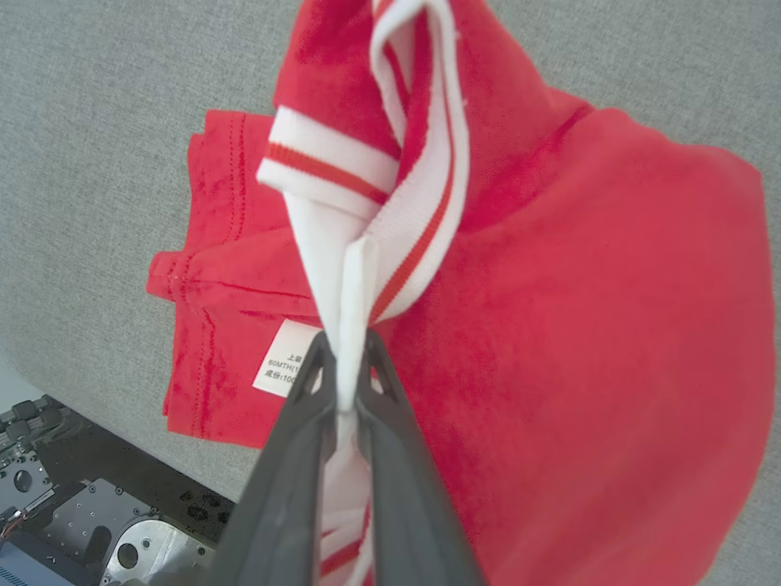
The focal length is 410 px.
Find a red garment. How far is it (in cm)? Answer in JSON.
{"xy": [578, 332], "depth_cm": 16.2}
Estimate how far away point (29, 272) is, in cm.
21.8
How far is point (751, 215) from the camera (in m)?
0.159
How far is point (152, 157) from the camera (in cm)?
19.7
